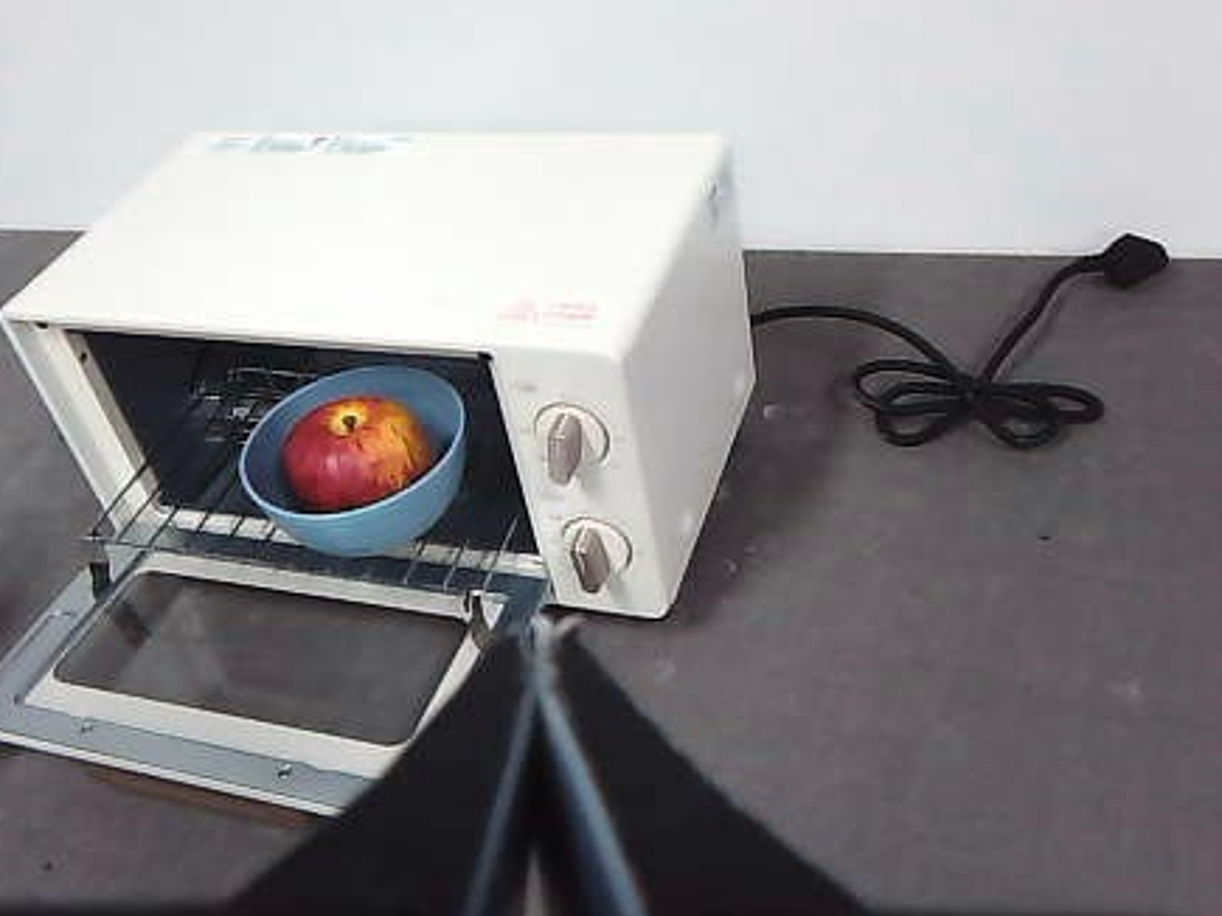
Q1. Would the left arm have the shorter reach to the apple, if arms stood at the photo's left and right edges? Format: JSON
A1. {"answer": "yes"}

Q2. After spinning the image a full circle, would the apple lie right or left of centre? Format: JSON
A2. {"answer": "left"}

